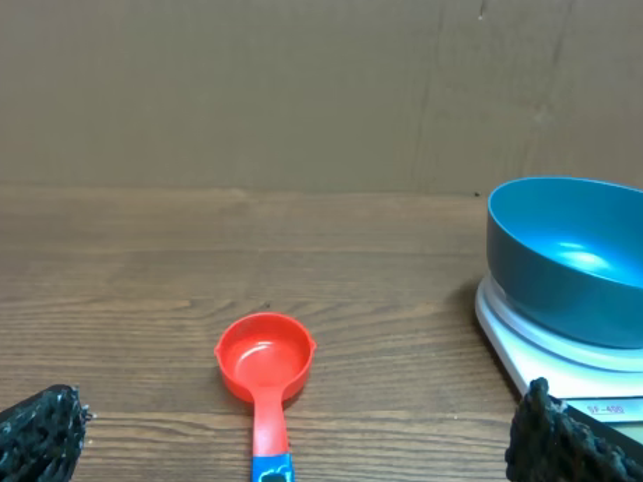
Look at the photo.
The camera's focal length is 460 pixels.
Input: Compute the distance along the gripper's forward axis from the finger tips to the scoop at (264, 349). Use inches.
Output: Approx. 7.7 inches
Input: Would the gripper have to move left or right to meet the scoop at (264, 349)?
Output: Left
Input: How far in front of the tool tip does the blue bowl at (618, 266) sit along the approach axis, ignoring sideways offset? Use inches.
Output: Approx. 10.5 inches
Input: Checking alignment with the blue bowl: does the arm go left or right?
Output: Right
